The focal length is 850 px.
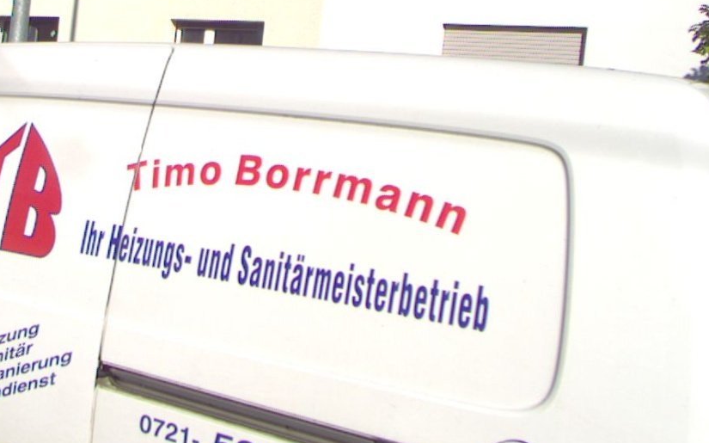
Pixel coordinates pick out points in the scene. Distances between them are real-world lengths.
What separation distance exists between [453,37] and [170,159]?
1013 cm

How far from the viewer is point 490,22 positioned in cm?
1158

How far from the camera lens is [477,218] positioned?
1.90 m

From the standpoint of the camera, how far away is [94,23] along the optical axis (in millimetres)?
13696

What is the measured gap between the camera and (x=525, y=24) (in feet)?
37.6

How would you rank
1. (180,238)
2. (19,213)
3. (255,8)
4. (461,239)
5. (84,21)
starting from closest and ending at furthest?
1. (461,239)
2. (180,238)
3. (19,213)
4. (255,8)
5. (84,21)

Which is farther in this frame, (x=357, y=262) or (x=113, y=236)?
(x=113, y=236)

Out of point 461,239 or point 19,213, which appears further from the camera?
point 19,213

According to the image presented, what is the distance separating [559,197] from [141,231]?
98 cm

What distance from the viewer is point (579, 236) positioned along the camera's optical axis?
1.82m

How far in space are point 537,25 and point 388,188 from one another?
1000 cm

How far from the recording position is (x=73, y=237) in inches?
84.6

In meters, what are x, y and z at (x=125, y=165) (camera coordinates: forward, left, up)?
(2.18, 0.61, 0.14)

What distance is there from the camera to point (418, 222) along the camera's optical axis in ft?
6.30

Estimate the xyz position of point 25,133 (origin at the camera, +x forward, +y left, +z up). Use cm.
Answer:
(228, 93, 24)

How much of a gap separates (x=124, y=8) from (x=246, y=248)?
493 inches

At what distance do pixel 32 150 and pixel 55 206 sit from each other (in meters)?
0.19

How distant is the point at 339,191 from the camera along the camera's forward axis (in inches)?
78.4

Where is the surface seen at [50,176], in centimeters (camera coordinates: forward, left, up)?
(222, 83, 11)

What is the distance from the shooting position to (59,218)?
7.18ft

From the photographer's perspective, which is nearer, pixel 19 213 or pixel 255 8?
pixel 19 213

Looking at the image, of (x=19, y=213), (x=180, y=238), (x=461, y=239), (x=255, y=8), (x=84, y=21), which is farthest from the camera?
(x=84, y=21)

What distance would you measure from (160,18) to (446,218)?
1220cm
